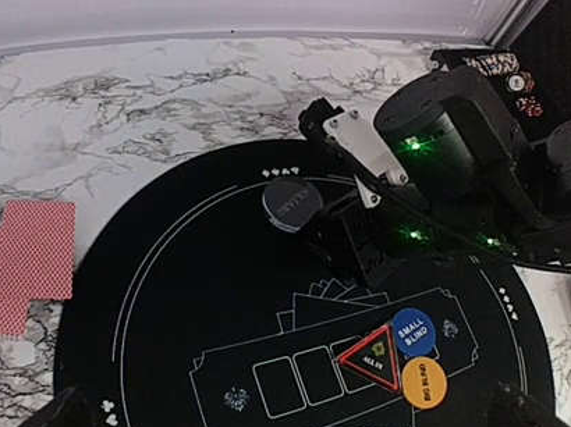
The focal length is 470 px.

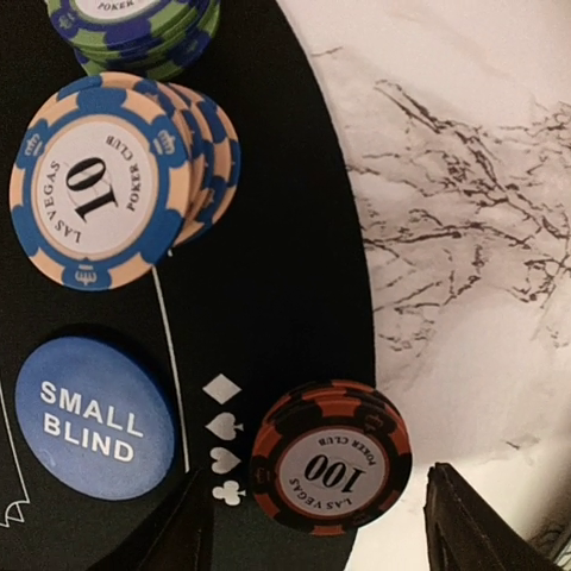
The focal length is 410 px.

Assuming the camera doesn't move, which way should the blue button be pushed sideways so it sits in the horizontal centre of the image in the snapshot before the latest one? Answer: Left.
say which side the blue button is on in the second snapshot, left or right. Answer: Left.
